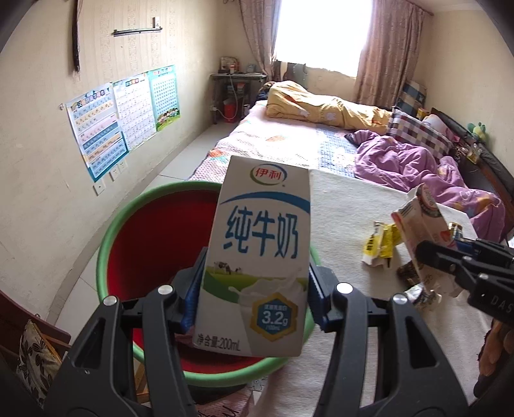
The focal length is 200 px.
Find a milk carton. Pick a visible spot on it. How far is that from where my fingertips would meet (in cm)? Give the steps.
Where the fingertips would meet: at (255, 252), depth ~ 13.1 cm
Milk carton: at (252, 303), depth ~ 8.3 cm
Forward = object depth - fingertip depth = 8.3 - 13.1 = -4.8 cm
Right of the fingertips ~ -0.1 cm
Down from the fingertips ~ 1.3 cm
Straight-line distance = sqrt(forward**2 + right**2 + down**2) = sqrt((-4.8)**2 + (-0.1)**2 + 1.3**2) = 5.0 cm
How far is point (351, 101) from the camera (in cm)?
228.5
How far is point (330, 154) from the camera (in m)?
1.183
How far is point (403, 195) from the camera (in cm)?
37.8
